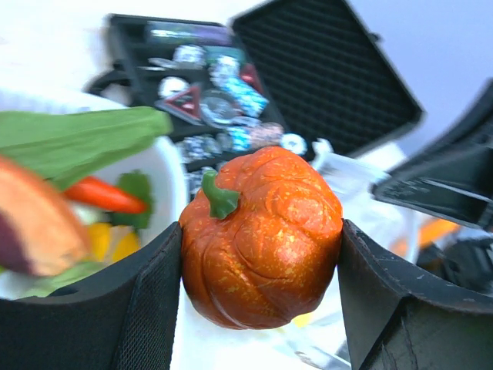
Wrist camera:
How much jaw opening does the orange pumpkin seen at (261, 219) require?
61 mm

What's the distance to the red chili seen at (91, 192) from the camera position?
329 mm

